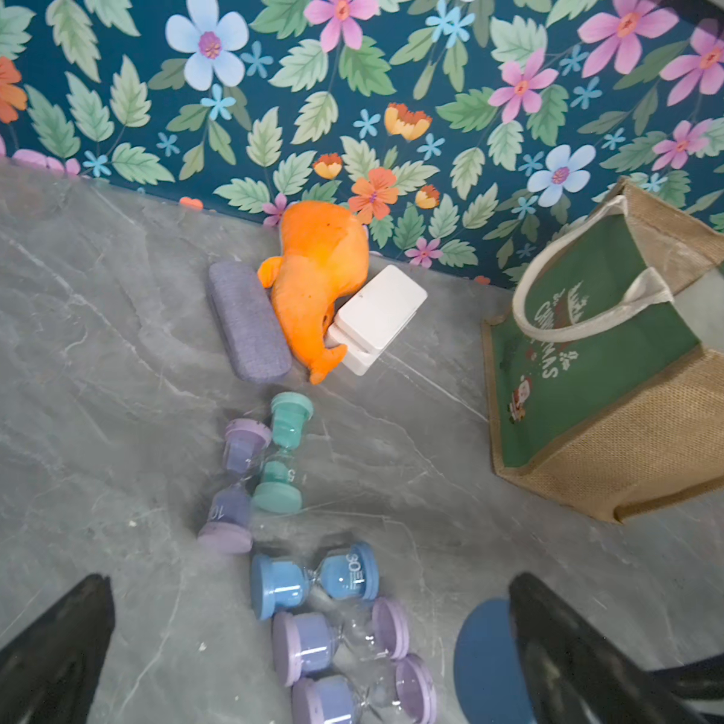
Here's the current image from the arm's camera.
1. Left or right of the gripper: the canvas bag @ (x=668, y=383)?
Going by the photo, right.
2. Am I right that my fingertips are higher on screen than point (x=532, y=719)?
Yes.
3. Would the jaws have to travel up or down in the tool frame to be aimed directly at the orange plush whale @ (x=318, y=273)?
The gripper should go down.
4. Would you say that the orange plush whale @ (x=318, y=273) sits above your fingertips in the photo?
Yes.
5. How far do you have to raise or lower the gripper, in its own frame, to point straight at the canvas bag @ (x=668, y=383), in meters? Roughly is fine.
It's 0.08 meters down.
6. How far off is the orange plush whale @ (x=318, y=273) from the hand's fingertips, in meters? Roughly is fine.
0.40 meters from the fingertips.
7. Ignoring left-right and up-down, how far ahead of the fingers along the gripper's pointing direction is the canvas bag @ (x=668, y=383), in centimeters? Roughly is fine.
It's 23 centimeters.
